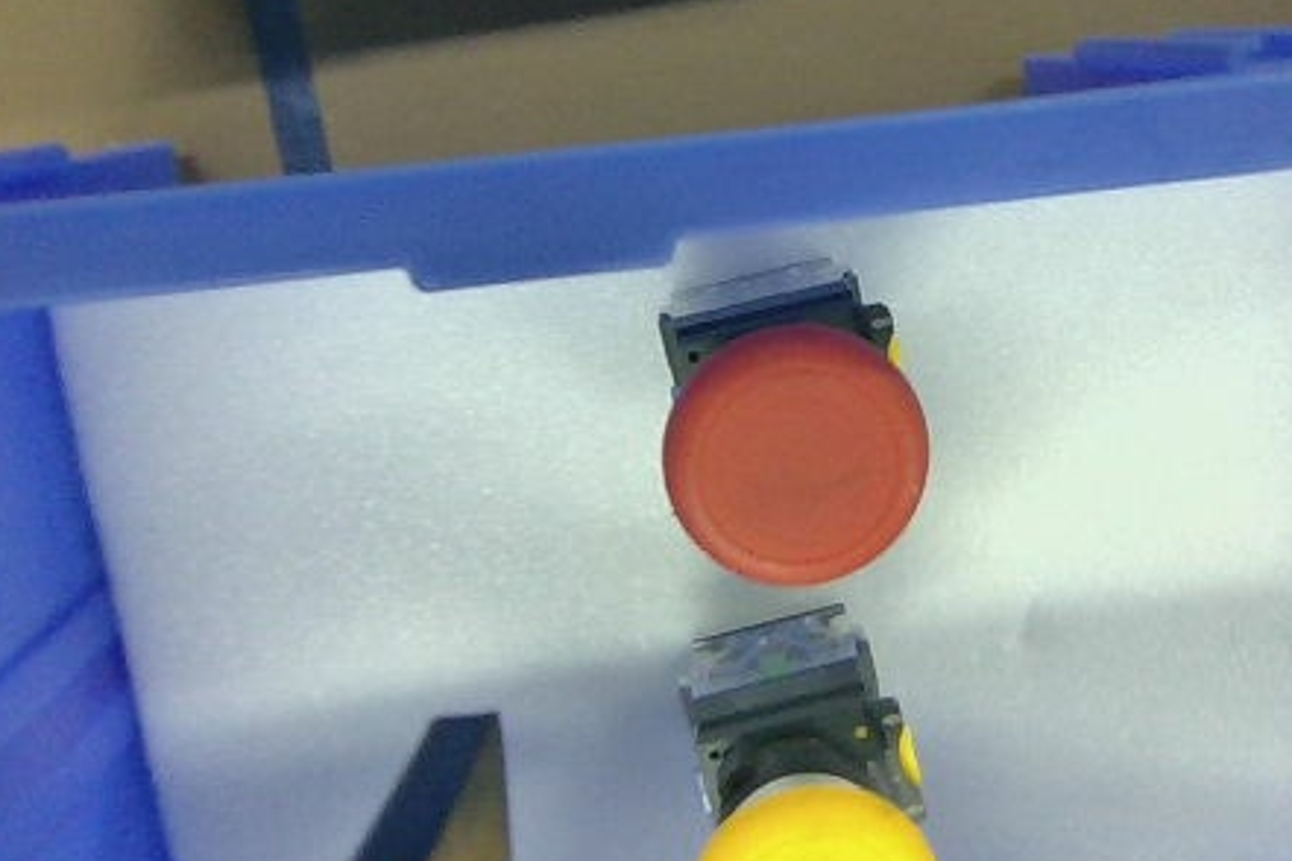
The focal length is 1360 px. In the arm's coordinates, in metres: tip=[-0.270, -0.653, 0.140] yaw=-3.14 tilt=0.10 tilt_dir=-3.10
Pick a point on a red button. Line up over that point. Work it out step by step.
Red button: pixel (795, 443)
Where the gripper would land: (801, 441)
Gap right in the image ≈ -0.010 m
Gap up in the image ≈ 0.027 m
Image right, in the arm's axes = (cos(yaw), sin(yaw)) = (cos(-3.14), sin(-3.14)) = (-1.000, -0.002)
Image up, in the arm's axes = (-sin(yaw), cos(yaw)) = (0.002, -1.000)
Move = gap right × image right + gap up × image up = -0.010 × (-1.000, -0.002) + 0.027 × (0.002, -1.000) = (0.010, -0.027) m
New position = tip + move = (-0.270, -0.653) + (0.010, -0.027) = (-0.260, -0.680) m
Length of the move = √(0.010² + (-0.027)²) = 0.029 m
Lined up already (within 0.02 m)? 0.029 ≥ 0.02, so no
